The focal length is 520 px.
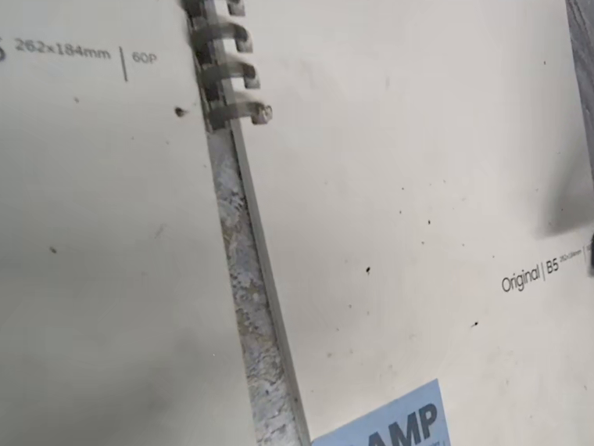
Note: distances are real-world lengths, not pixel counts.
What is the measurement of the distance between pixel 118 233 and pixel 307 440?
7.7 centimetres

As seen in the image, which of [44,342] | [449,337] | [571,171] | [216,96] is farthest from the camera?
[571,171]

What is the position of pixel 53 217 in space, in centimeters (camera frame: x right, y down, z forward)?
(-5.5, 0.0, 13.6)

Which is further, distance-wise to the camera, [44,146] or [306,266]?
[306,266]

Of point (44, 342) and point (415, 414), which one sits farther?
point (415, 414)

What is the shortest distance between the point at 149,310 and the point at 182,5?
7.9 cm

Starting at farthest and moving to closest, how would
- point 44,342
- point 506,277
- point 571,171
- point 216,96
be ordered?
point 571,171, point 506,277, point 216,96, point 44,342

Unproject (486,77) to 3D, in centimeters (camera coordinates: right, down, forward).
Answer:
(8.1, -5.7, 22.1)

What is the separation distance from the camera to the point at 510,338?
209mm

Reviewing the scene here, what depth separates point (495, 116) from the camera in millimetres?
221

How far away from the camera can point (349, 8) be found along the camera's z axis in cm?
19.0

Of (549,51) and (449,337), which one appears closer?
(449,337)

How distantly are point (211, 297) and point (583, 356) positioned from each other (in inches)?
7.37

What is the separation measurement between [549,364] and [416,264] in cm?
9.0

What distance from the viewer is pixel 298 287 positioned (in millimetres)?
163

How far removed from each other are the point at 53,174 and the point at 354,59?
10.1cm

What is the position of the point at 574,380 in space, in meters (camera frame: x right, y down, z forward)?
(0.133, 0.070, 0.227)

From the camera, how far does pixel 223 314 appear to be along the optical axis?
0.493ft

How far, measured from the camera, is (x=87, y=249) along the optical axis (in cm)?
13.8

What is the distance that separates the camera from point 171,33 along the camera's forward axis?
0.157 meters

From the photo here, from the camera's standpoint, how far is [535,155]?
0.231m

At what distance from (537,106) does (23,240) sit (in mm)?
209

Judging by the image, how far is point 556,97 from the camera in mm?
245
